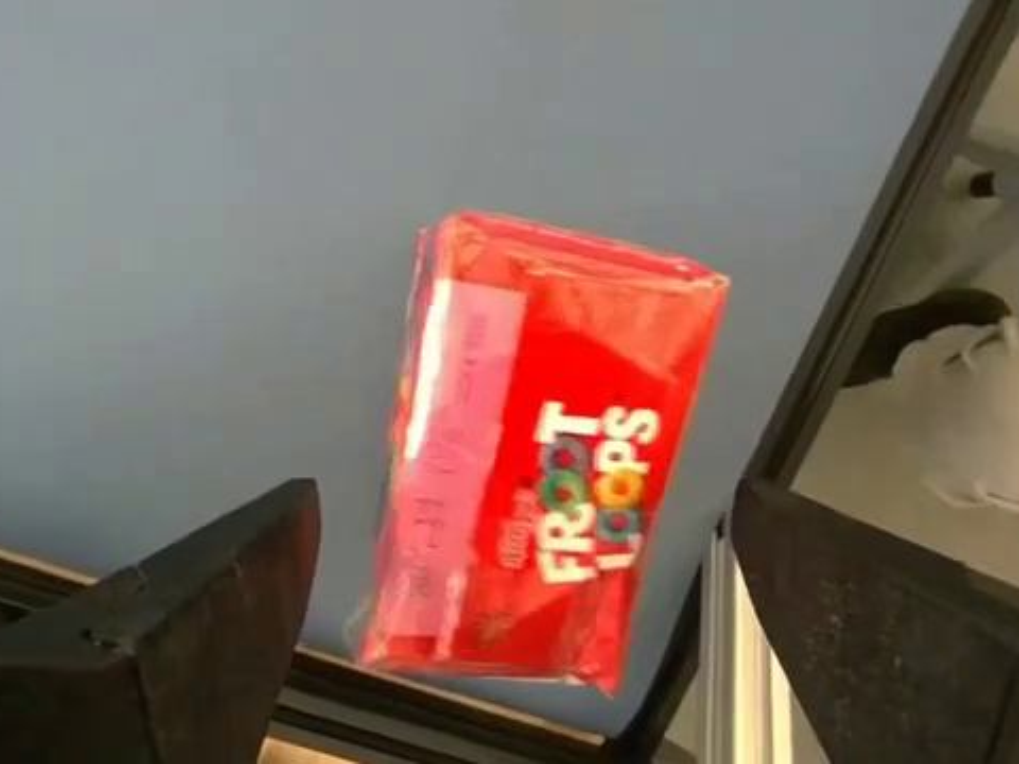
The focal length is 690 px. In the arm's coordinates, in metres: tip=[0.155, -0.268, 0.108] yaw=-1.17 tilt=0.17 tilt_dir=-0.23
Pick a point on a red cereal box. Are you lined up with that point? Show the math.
Red cereal box: at (561, 317)
Spot straight below the gripper: (530, 508)
Gap right in the picture ≈ 0.002 m
Gap up in the picture ≈ 0.031 m
Picture right, in the arm's axes = (cos(yaw), sin(yaw)) = (cos(-1.17), sin(-1.17)) = (0.390, -0.921)
Picture up, in the arm's axes = (-sin(yaw), cos(yaw)) = (0.921, 0.390)
Move = gap right × picture right + gap up × picture up = 0.002 × (0.390, -0.921) + 0.031 × (0.921, 0.390) = (0.029, 0.010) m
Goal = tip + move = (0.155, -0.268) + (0.029, 0.010) = (0.184, -0.258) m
Distance to move = √(0.029² + 0.010²) = 0.031 m
Lined up (within 0.02 m)? 0.031 ≥ 0.02, so no
